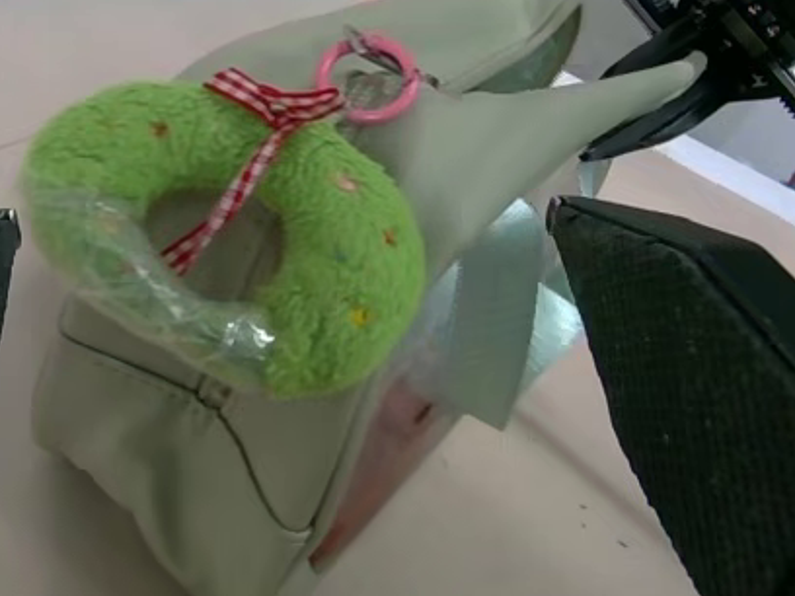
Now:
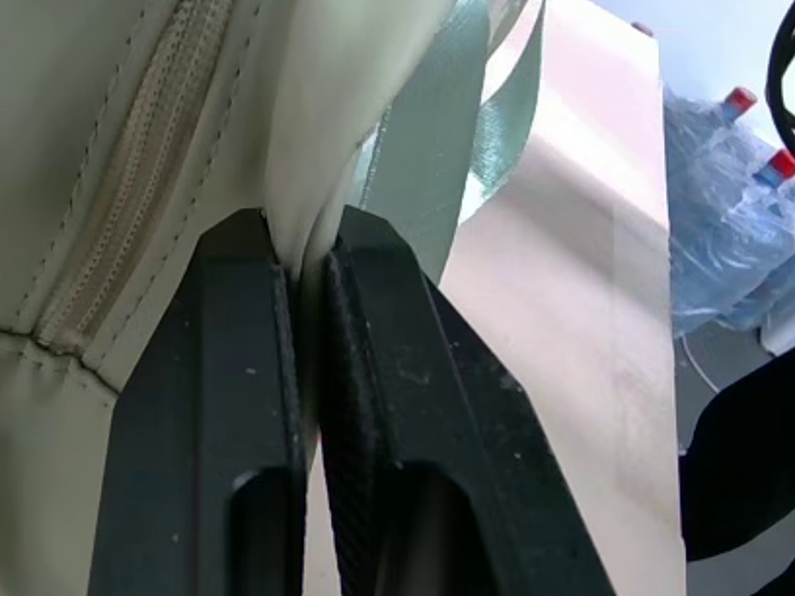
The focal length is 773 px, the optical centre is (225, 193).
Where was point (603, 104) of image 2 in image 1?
hidden
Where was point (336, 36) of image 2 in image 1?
[446, 244]
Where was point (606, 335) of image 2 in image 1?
hidden
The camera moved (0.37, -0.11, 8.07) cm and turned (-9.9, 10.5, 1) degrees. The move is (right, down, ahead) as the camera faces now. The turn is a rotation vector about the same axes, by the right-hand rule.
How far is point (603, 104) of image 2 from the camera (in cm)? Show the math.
Same point in image 1: hidden, so can't triangulate
Depth by eye ~ 51.9 cm
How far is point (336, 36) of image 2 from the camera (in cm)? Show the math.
Same point in image 1: (446, 244)
Lens distortion: small
Corrected for the turn = (446, 244) rotated by (9.9, -10.5, -1) degrees = (299, 108)
Parallax in y = 108 - 36 = 72 px
Pixels from centre = 108 - 193 = -85 px
Depth = (focal length * move down - pixels from centre * move ahead) / parallax = (773 * (-0.11) - (-85) * 8.07) / 72 = (-85.03 - (-685.95)) / 72 = 600.92 / 72 = 8.3 cm
